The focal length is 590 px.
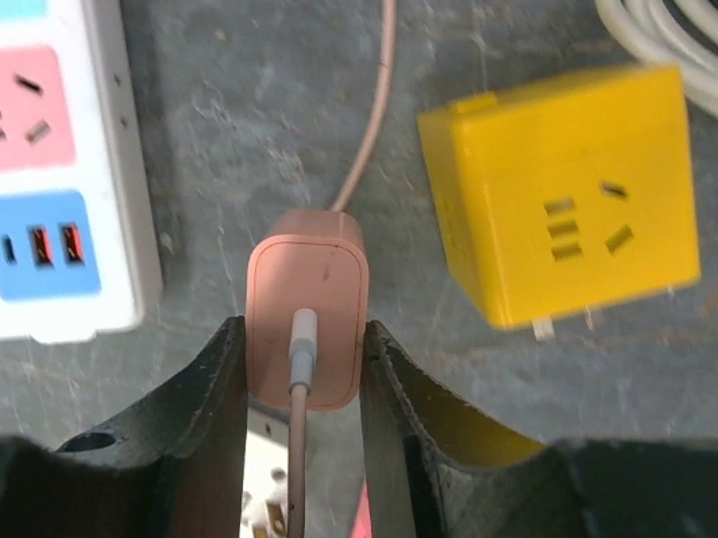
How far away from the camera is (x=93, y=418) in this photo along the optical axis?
8.98 inches

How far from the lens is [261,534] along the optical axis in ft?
0.757

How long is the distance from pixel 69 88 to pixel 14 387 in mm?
127

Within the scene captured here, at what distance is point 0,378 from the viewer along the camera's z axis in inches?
8.65

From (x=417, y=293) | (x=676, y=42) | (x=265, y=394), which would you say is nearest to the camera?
(x=265, y=394)

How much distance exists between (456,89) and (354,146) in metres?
0.040

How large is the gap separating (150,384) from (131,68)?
4.70 inches

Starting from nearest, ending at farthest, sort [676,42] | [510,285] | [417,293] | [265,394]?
[265,394], [510,285], [676,42], [417,293]

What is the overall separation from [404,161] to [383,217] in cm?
2.1

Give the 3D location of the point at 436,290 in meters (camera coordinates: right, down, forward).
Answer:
(0.029, 0.008, 0.223)

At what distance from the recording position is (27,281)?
0.178 m

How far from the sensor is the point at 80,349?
0.219 metres

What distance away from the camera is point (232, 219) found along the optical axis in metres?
0.209

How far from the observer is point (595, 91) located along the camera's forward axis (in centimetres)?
14.8

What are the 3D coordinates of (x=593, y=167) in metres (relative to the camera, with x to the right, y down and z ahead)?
(0.059, -0.026, 0.153)

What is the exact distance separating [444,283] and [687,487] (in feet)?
0.621

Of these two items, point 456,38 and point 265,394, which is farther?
point 456,38

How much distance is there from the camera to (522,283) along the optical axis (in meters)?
0.160

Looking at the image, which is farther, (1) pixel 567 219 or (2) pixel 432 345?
(2) pixel 432 345

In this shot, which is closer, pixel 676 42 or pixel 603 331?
pixel 676 42

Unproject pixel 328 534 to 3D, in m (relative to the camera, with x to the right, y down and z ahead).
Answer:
(-0.014, 0.115, 0.252)

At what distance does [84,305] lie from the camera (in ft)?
0.599

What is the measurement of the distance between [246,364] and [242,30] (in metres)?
0.120
